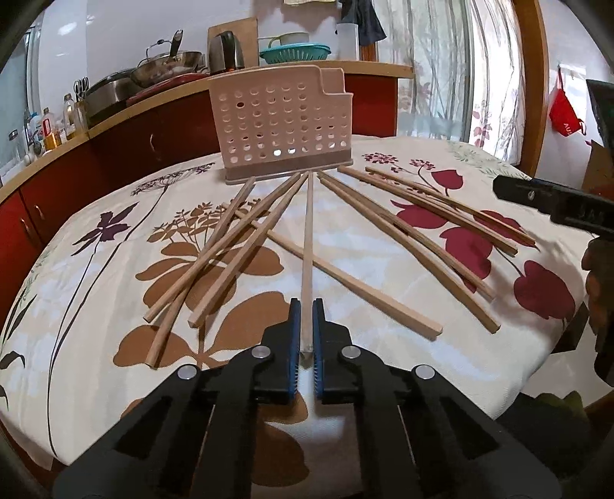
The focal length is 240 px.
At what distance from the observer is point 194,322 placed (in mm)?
122

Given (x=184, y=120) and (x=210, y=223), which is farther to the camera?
(x=184, y=120)

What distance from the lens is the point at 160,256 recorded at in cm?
19.0

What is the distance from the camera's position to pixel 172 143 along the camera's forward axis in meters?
0.612

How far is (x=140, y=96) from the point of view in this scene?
56.8 centimetres

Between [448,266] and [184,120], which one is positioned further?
[184,120]

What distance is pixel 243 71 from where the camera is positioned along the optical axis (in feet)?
0.687

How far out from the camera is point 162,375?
0.340ft

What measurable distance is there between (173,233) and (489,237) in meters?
0.312

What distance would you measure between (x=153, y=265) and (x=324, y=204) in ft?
0.578

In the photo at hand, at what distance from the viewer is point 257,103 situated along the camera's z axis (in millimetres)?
239

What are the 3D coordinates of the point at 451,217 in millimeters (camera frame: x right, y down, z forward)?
(142, -30, 201)

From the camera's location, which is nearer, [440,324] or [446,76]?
[440,324]

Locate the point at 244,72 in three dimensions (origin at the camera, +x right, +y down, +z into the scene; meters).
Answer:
(-0.071, -0.200, 0.209)

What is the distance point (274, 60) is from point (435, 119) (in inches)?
41.52

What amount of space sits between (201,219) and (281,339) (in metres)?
0.189

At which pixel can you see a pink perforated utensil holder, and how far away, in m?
(282, 127), 0.264 m

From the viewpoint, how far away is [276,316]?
0.136 m
